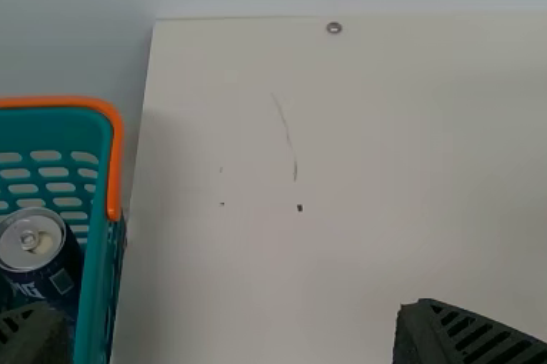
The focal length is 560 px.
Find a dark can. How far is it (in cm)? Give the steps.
Position in the image: (33, 247)
Endpoints: (24, 296), (58, 215)
Apparent size = √((58 - 24)² + (296 - 215)²) = 88 px
Physical size ≈ 6.2 cm
Depth = focal length · physical size / apparent size = 560 · 6.2 / 88 = 39.5 cm
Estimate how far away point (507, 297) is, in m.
0.380
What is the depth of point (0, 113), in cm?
42.2
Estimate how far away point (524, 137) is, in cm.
44.9
